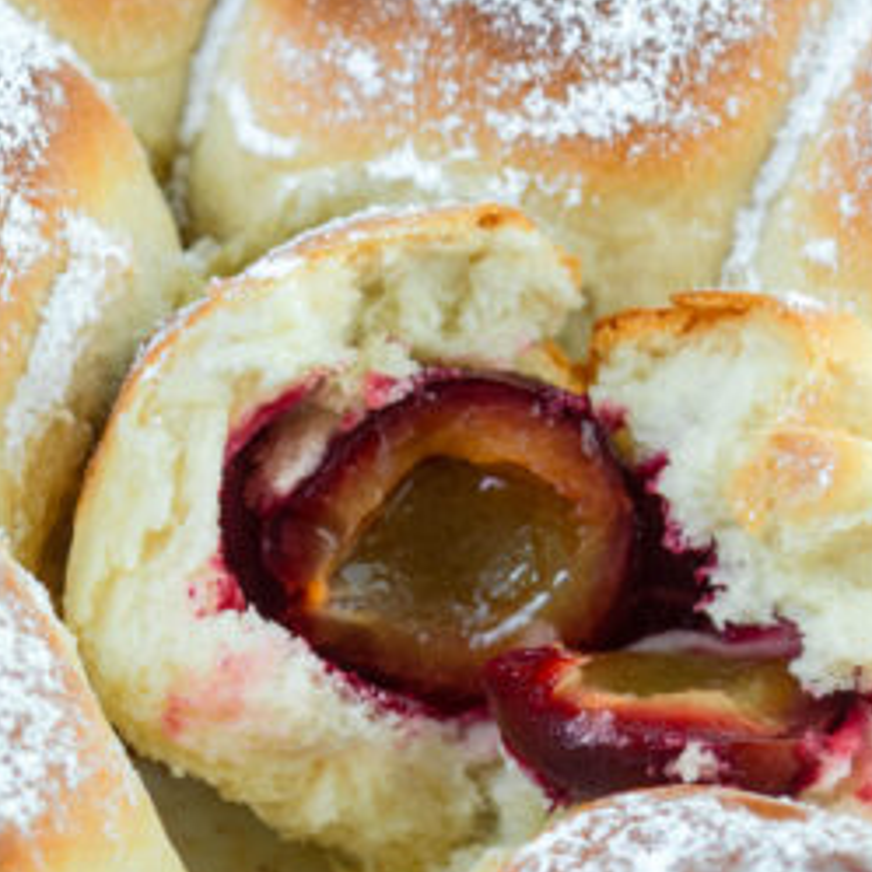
Prompt: Quick one: depth of the sweet yeast roll at <562, 558>? A rough figure will do. Use a full sentence.
Response: Measured from the camera, the sweet yeast roll at <562, 558> is 511 mm away.

Prompt: Camera distance of the plum filling inside roll at <520, 590>? A rough figure will do. Use a full sentence.
Response: The plum filling inside roll at <520, 590> is at a depth of 512 mm.

Prompt: The sweet yeast roll at <562, 558> from the plum filling inside roll at <520, 590>, distance? A rough figure will do. Use a full sentence.
Response: A straight line from the sweet yeast roll at <562, 558> to the plum filling inside roll at <520, 590> would be 5 mm long.

Prompt: Using depth, how far is the surface at <250, 190> from the surface at <677, 730>? A rough figure will do. Use a full sentence.
Response: From the surface at <250, 190> to the surface at <677, 730> it is 80 mm.

Prompt: Depth reading at the surface at <691, 92>? A rough figure will do. Use a full sentence.
Response: The image puts the surface at <691, 92> at a depth of 535 mm.

